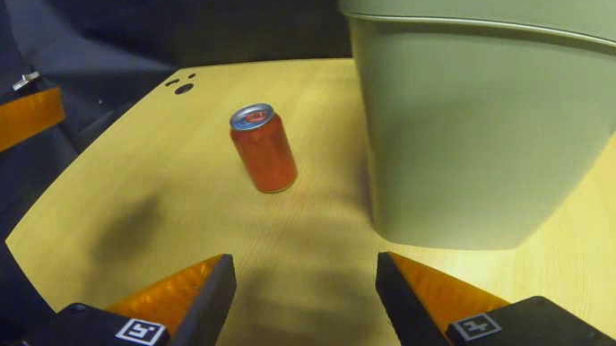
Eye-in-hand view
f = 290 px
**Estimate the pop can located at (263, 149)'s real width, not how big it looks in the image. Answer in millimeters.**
About 58 mm.

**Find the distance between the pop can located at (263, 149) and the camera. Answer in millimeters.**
About 316 mm.

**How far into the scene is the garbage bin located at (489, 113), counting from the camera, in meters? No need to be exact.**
About 0.13 m.

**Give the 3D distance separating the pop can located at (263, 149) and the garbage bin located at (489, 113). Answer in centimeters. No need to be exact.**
About 23 cm.

